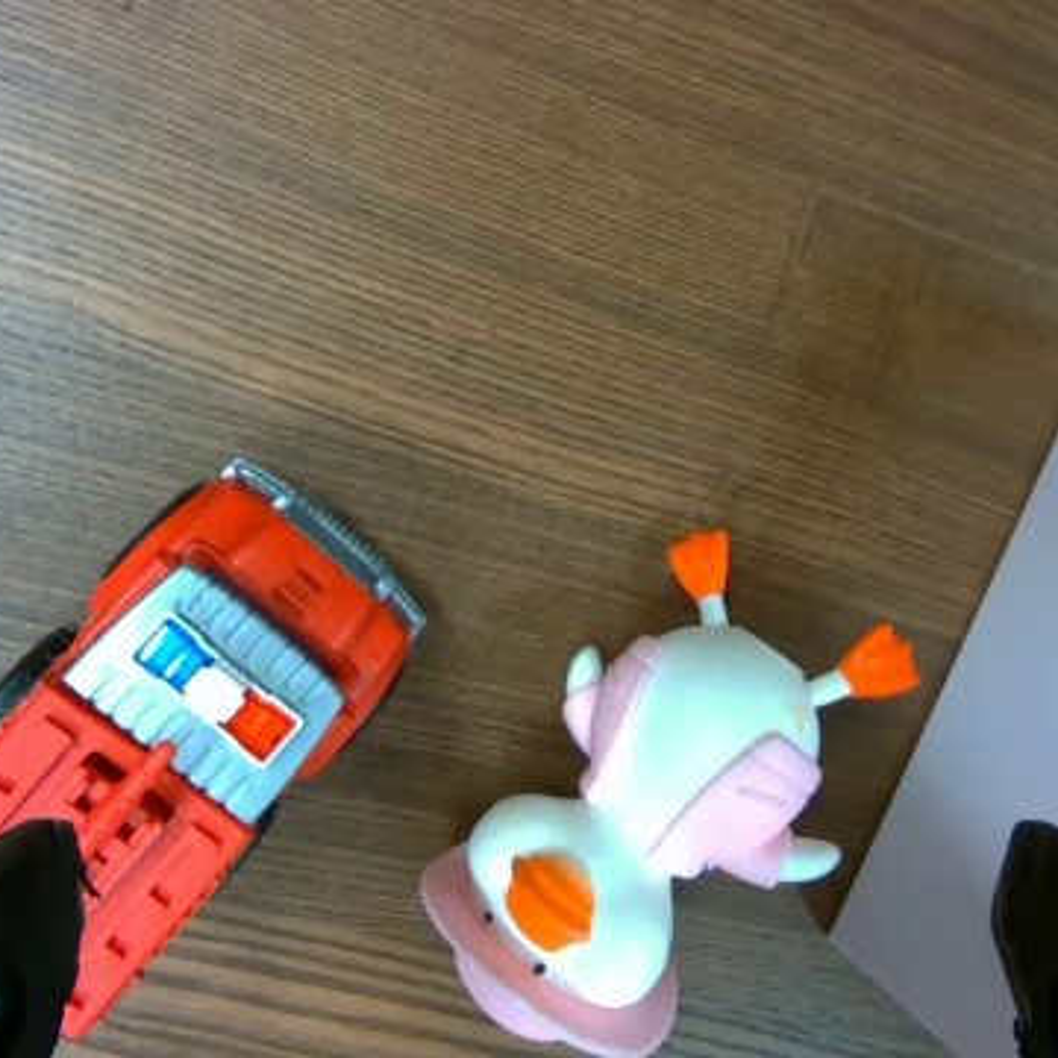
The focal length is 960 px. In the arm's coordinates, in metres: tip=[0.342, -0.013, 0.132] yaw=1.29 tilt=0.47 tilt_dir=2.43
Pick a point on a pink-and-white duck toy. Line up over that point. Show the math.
Pink-and-white duck toy: pixel (665, 809)
Going straight down, the gripper lands at: (418, 650)
Error right in the image: about 0.050 m
Error up in the image: about -0.029 m
Image right, in the arm's axes = (cos(yaw), sin(yaw)) = (cos(1.29), sin(1.29)) = (0.277, 0.961)
Image up, in the arm's axes = (-sin(yaw), cos(yaw)) = (-0.961, 0.277)
Move = error right * image right + error up * image up = 0.050 * (0.277, 0.961) + (-0.029) * (-0.961, 0.277) = (0.042, 0.040) m
New position = tip + move = (0.342, -0.013) + (0.042, 0.040) = (0.384, 0.027) m
Distance to move = sqrt(0.042^2 + 0.040^2) = 0.058 m
Lined up already (within 0.02 m)? 0.058 >= 0.02, so no
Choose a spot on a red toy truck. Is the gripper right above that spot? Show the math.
Red toy truck: pixel (177, 706)
Going straight down, the gripper lands at: (418, 650)
Error right in the image: about -0.046 m
Error up in the image: about 0.002 m
Image right, in the arm's axes = (cos(yaw), sin(yaw)) = (cos(1.29), sin(1.29)) = (0.277, 0.961)
Image up, in the arm's axes = (-sin(yaw), cos(yaw)) = (-0.961, 0.277)
Move = error right * image right + error up * image up = -0.046 * (0.277, 0.961) + 0.002 * (-0.961, 0.277) = (-0.015, -0.044) m
New position = tip + move = (0.342, -0.013) + (-0.015, -0.044) = (0.327, -0.057) m
Distance to move = sqrt((-0.015)^2 + (-0.044)^2) = 0.046 m
Lined up (within 0.02 m)? 0.046 >= 0.02, so no
